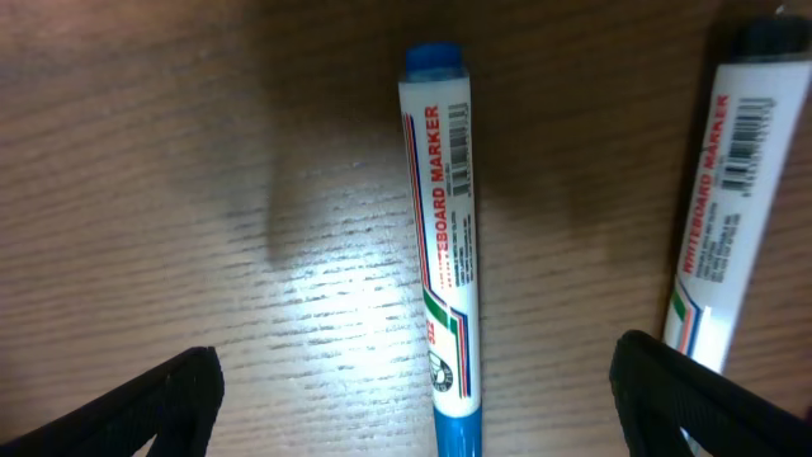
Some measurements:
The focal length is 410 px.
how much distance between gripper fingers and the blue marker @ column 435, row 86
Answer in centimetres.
About 6.5 cm
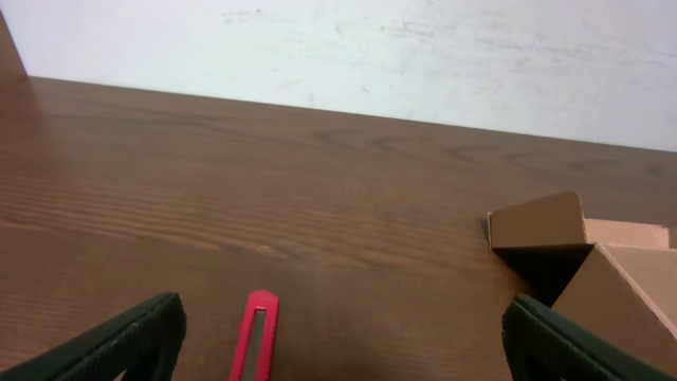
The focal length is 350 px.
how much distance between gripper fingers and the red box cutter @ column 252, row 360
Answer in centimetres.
About 16.8 cm
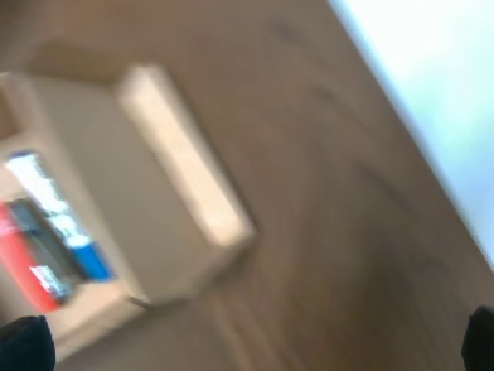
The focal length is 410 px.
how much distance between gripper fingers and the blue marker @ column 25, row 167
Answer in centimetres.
About 34.5 cm
